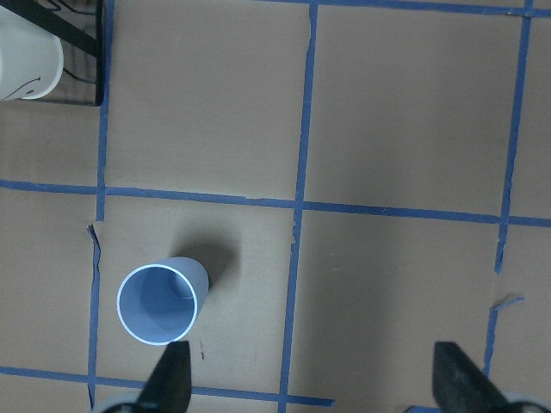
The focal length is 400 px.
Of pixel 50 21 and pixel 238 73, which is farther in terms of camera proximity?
pixel 238 73

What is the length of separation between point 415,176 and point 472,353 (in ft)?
0.734

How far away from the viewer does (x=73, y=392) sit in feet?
1.644

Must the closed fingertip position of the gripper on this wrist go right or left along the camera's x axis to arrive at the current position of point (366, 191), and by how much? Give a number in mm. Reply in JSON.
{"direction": "right", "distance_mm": 91}

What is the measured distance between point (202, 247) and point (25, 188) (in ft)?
0.755

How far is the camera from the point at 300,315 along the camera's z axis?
1.586ft

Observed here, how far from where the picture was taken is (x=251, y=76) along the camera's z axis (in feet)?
1.535

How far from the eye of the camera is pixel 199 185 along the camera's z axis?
0.478m

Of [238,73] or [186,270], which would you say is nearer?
[186,270]

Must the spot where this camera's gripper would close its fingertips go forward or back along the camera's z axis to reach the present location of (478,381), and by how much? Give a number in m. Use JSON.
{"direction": "back", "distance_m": 0.044}

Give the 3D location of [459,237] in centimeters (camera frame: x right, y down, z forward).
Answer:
(21.2, 3.8, 47.0)

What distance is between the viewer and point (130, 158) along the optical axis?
480 mm

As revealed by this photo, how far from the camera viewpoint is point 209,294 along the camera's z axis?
0.487m

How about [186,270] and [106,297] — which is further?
[106,297]

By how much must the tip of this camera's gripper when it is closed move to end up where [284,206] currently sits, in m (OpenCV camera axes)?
(-0.006, -0.057, 0.316)

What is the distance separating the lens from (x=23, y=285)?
0.495 metres

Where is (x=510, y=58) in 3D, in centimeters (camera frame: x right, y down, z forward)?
(26.5, -16.9, 45.5)

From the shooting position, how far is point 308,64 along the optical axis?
464 mm

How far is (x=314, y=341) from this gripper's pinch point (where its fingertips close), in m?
0.343

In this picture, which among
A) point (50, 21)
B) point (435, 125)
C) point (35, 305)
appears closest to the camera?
point (50, 21)

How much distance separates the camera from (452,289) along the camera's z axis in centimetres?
47.4

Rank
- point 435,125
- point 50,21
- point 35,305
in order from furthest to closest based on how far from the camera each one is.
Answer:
point 35,305
point 435,125
point 50,21

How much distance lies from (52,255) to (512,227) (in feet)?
1.821

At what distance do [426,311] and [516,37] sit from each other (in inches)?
13.17

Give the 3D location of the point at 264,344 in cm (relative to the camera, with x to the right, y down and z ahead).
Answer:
(-1.8, 17.0, 48.7)

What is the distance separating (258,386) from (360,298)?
0.547 feet

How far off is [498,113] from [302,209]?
25.2 cm
